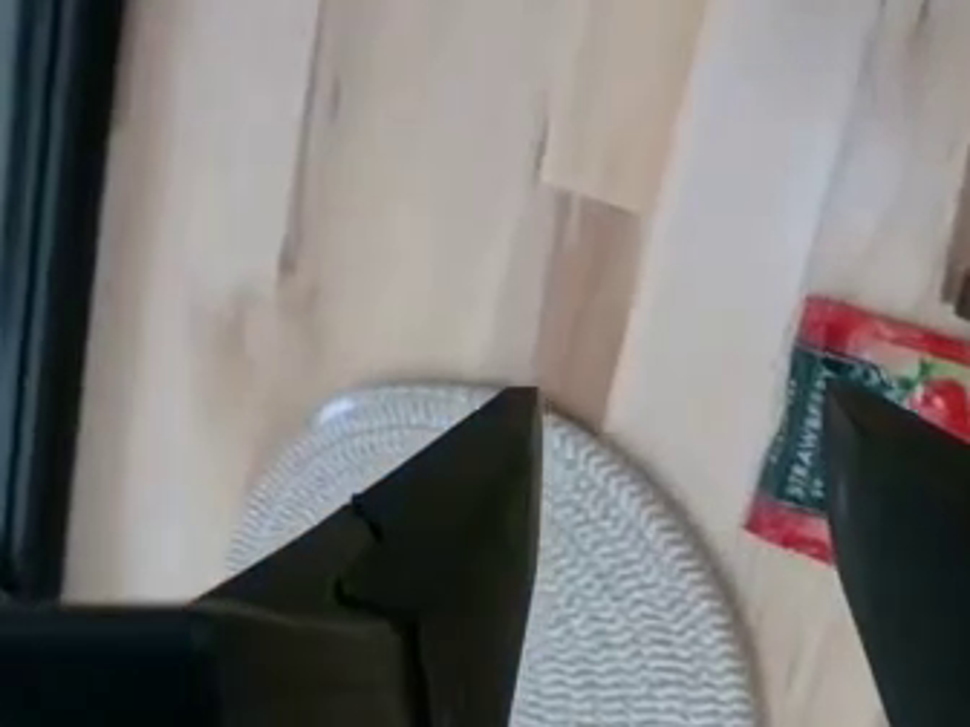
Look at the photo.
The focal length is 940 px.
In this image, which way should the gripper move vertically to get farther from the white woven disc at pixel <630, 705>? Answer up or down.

up

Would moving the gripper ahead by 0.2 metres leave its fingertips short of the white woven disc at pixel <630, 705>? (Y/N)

N

